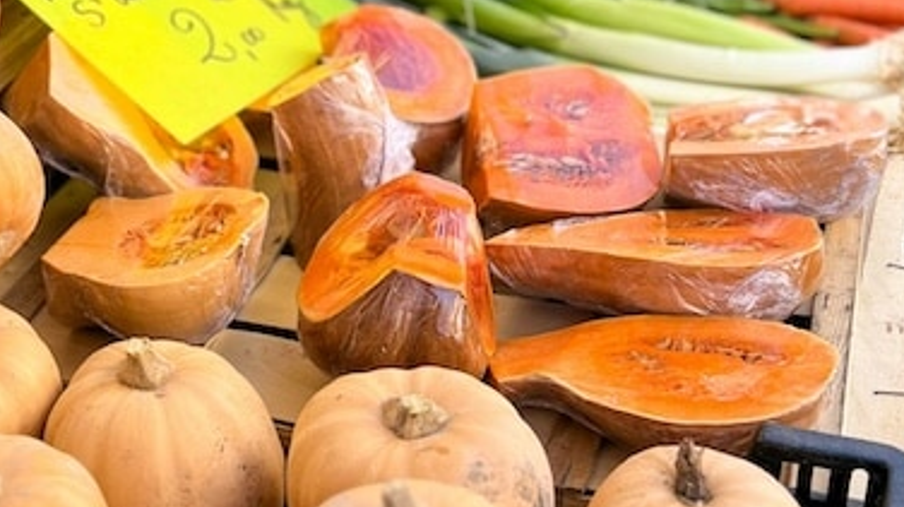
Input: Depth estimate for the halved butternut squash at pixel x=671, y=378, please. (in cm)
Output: 106.4
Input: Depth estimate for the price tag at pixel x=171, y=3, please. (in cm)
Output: 125.9
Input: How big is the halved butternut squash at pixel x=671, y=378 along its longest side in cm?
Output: 17.3
